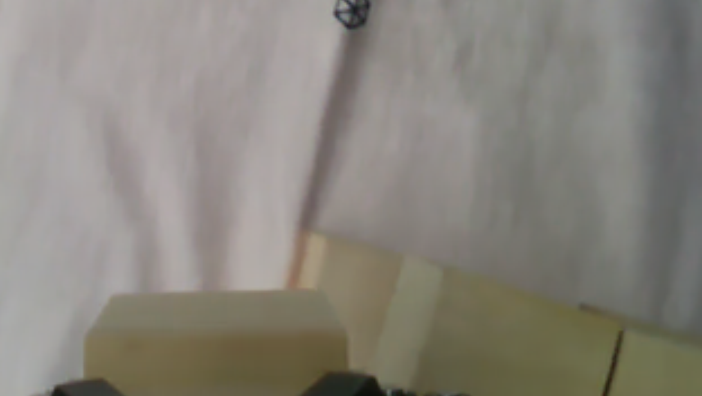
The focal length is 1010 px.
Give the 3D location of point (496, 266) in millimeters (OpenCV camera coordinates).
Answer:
(63, 30, 461)

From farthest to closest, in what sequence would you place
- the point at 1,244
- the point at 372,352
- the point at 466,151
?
the point at 466,151
the point at 1,244
the point at 372,352

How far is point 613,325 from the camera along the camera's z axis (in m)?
0.35

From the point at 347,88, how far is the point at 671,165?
0.15 m

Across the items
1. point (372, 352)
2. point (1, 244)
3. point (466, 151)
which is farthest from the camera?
point (466, 151)

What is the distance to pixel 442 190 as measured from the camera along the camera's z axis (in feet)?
1.50

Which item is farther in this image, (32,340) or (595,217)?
(595,217)

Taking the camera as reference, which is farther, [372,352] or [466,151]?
[466,151]

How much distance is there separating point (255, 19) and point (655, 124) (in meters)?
0.18

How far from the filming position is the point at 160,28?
0.44 metres

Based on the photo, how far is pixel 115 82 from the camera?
0.43 m

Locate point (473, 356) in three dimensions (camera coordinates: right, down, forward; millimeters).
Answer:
(39, 51, 343)

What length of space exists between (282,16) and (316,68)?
27mm

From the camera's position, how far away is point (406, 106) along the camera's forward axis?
454mm

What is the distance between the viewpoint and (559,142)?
0.46 metres

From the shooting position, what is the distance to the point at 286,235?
0.45m

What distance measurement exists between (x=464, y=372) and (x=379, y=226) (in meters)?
0.12

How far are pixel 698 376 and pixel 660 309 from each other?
122 mm

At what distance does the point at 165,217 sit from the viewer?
439 mm

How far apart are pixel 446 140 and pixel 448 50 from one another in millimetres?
40

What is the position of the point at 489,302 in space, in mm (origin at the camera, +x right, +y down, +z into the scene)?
(44, 34, 343)

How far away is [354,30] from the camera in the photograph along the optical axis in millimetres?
448
